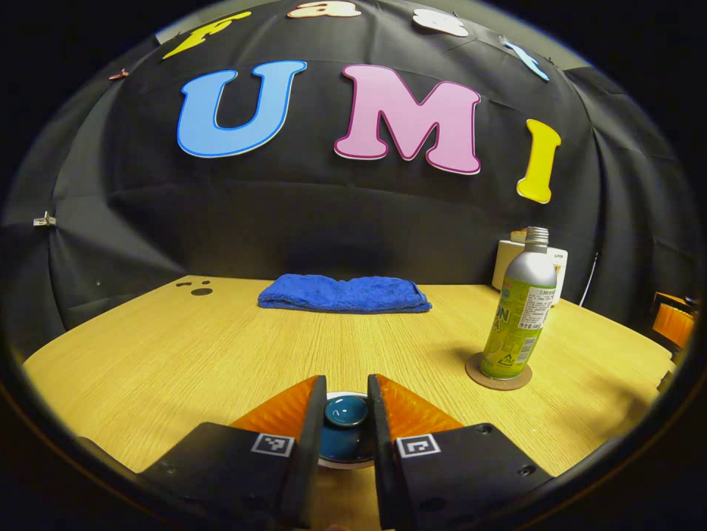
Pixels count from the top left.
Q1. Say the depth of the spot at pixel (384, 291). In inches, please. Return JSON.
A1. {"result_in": 20.0}

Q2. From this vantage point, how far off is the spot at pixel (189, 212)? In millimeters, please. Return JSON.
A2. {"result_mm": 512}

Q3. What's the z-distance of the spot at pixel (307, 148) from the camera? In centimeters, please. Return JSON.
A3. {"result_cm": 49.0}

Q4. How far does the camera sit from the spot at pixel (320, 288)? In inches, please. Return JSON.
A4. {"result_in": 20.4}

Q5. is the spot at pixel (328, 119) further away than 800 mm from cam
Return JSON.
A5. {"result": false}

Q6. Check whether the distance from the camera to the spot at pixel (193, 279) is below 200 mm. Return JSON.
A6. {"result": false}

